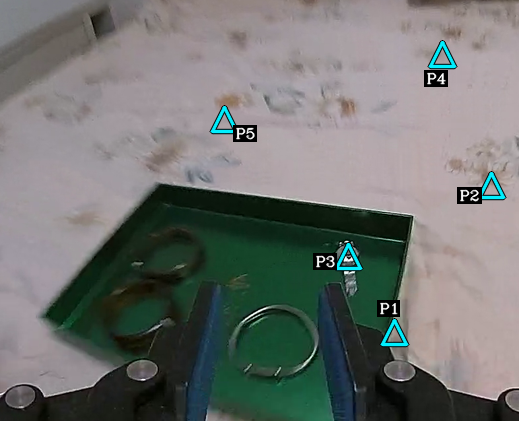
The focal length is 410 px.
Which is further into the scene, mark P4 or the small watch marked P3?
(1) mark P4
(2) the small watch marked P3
(1)
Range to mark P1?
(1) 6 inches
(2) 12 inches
(2)
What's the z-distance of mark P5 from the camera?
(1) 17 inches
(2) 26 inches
(2)
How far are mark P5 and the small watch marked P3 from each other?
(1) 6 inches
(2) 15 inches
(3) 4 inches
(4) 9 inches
(2)
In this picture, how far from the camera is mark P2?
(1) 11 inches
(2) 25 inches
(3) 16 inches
(3)
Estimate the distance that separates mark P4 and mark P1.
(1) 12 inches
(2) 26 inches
(2)
